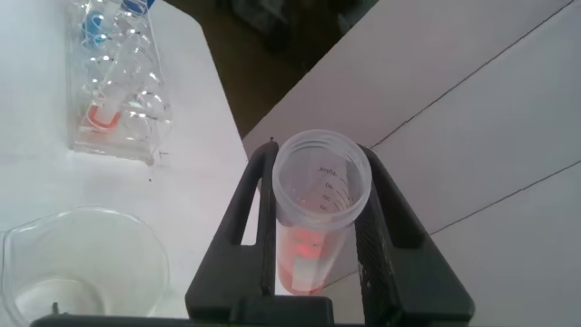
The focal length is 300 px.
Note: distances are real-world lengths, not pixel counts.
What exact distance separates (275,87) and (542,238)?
2.370 meters

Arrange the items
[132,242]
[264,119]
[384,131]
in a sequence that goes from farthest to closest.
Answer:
[264,119], [384,131], [132,242]

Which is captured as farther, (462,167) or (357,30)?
(357,30)

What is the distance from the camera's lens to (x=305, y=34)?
3.318m

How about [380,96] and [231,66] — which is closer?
[380,96]

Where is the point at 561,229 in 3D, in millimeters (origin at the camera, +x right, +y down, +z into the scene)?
(665, 152, 711)

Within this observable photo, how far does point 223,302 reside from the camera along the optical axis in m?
0.064

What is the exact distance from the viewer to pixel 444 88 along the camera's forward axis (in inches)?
40.72

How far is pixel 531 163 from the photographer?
0.851 metres

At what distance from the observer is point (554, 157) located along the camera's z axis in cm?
82.2

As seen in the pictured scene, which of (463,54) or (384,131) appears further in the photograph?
(384,131)

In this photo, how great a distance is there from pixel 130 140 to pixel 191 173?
8.9 cm

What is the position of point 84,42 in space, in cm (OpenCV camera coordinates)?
(-25.1, -15.4, 36.0)

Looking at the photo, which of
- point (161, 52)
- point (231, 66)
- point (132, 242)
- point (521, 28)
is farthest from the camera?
point (231, 66)

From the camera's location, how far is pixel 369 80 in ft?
3.603

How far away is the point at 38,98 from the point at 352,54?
983 mm

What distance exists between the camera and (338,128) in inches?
47.86

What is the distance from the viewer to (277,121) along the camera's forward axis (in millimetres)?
1286

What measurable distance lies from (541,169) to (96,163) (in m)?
1.066

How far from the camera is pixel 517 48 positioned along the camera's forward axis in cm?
91.3

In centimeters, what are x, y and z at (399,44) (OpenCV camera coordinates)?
(38.6, -42.3, 101.6)

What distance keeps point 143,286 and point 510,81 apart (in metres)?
1.119

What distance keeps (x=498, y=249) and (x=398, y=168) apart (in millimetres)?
417
